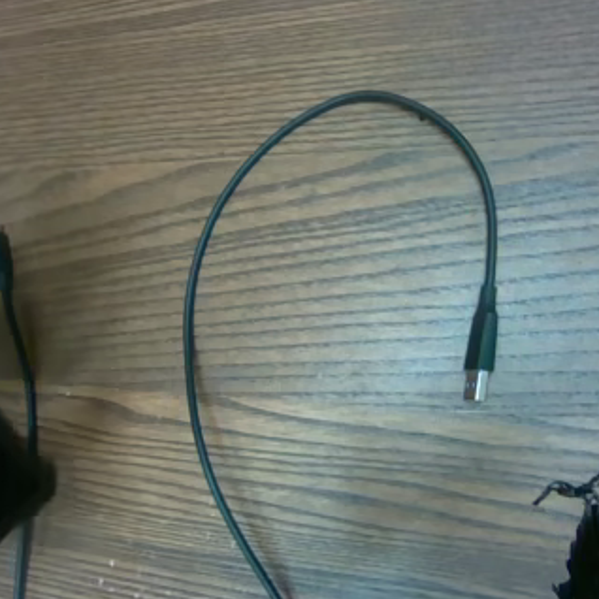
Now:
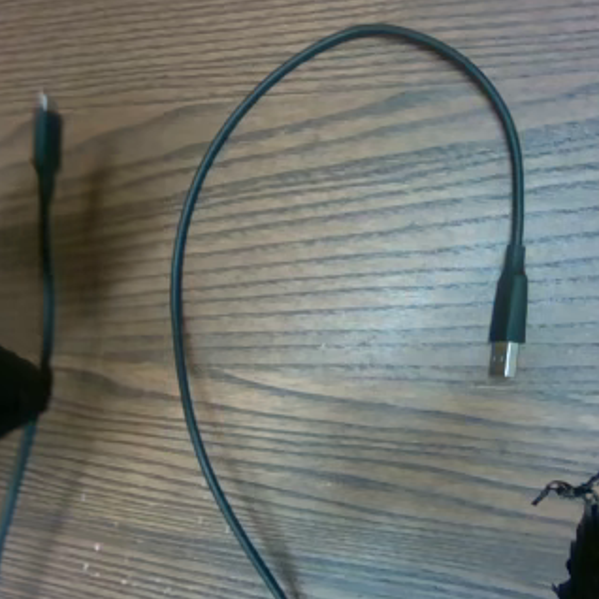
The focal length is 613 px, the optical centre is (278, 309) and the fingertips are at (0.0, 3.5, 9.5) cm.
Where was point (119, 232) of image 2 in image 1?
[135, 274]
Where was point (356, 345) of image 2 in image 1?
[349, 375]
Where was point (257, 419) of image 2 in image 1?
[260, 442]
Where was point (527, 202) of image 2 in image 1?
[499, 248]
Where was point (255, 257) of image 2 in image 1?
[258, 296]
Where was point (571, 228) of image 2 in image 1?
[535, 271]
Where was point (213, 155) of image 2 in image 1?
[220, 209]
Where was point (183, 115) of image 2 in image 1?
[195, 172]
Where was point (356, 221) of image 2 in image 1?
[348, 264]
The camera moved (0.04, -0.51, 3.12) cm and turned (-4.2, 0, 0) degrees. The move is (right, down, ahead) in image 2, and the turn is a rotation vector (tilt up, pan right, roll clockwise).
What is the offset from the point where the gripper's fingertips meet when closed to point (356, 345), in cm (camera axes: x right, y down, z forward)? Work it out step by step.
Same point in image 1: (349, 375)
Lens distortion: small
Without the rotation = (349, 375) rotated by (4.2, 0, 0) degrees = (349, 330)
Shift in y = 330 - 345 = -15 px
Pixels from centre = 330 - 309 = 21 px
Depth = (focal length × move down - pixels from centre × move ahead) / shift = (613 × (-0.51) - 21 × 3.12) / (-15) = (-312.63 - 65.52) / (-15) = -378.15 / (-15) = 25.2 cm
Right of the camera = (x - centre x) × depth / focal length = (356 - 278) × 25.2 / 613 = 3.2 cm
Down from the camera = (y - centre y) × depth / focal length = (345 - 309) × 25.2 / 613 = 1.5 cm
Offset = (right, down, depth) - fingertips = (3.2, 1.5, 25.2) - (0.0, 3.5, 9.5) = (3.2, -2.0, 15.7) cm
Would the fingertips close on that exact spot? no
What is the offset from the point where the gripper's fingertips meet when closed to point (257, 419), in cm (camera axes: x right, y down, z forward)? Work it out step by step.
Same point in image 1: (260, 442)
Lens distortion: small
Without the rotation = (260, 442) rotated by (4.2, 0, 0) degrees = (260, 396)
Shift in y = 396 - 419 = -23 px
Pixels from centre = 396 - 309 = 87 px
Depth = (focal length × move down - pixels from centre × move ahead) / shift = (613 × (-0.51) - 87 × 3.12) / (-23) = (-312.63 - 271.44) / (-23) = -584.07 / (-23) = 25.4 cm
Right of the camera = (x - centre x) × depth / focal length = (257 - 278) × 25.4 / 613 = -0.9 cm
Down from the camera = (y - centre y) × depth / focal length = (419 - 309) × 25.4 / 613 = 4.6 cm
Offset = (right, down, depth) - fingertips = (-0.9, 4.6, 25.4) - (0.0, 3.5, 9.5) = (-0.9, 1.1, 15.9) cm
Would the fingertips close on that exact spot? no
